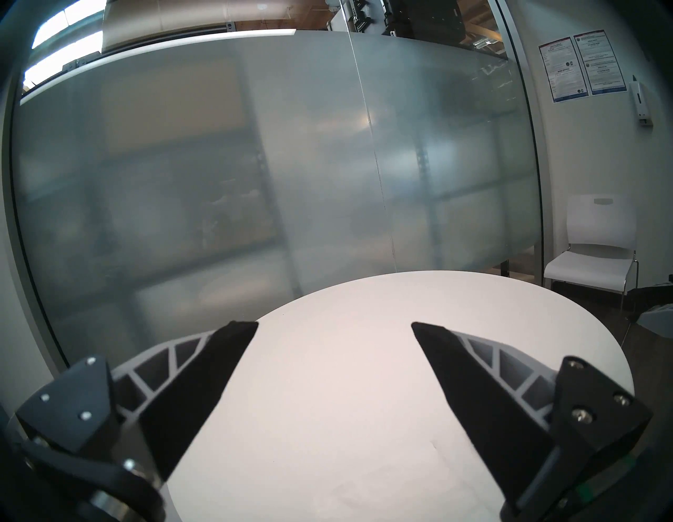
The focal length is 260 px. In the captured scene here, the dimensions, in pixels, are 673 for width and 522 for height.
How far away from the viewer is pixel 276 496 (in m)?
0.271

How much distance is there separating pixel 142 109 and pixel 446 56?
54.23 inches

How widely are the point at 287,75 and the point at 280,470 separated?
3.683ft

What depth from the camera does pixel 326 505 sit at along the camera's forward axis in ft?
0.824

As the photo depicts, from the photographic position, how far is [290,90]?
0.887m

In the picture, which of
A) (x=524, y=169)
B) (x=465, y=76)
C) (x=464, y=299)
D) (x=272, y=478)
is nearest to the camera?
(x=272, y=478)

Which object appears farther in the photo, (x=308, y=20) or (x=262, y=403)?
(x=308, y=20)

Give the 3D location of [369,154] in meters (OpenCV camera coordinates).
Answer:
(0.144, -0.434, 1.044)

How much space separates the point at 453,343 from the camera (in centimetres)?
8.5

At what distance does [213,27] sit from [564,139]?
6.741 feet

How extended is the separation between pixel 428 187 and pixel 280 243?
0.740 m

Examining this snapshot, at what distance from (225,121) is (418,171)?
2.747 feet

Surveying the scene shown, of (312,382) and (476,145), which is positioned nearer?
(312,382)

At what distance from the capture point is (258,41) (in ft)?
2.669

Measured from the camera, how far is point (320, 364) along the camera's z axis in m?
0.525

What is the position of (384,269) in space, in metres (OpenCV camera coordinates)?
(0.226, 0.044, 1.159)

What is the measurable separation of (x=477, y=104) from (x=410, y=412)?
5.065ft

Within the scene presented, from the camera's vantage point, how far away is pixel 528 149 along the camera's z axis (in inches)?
59.28

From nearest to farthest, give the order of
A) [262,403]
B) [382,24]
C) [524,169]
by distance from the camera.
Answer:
[262,403]
[382,24]
[524,169]

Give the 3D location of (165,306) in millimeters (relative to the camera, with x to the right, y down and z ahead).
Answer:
(-592, 166, 838)

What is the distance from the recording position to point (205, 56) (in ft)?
2.485

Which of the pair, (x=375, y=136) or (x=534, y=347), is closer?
(x=534, y=347)

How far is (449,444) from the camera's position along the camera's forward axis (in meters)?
0.295
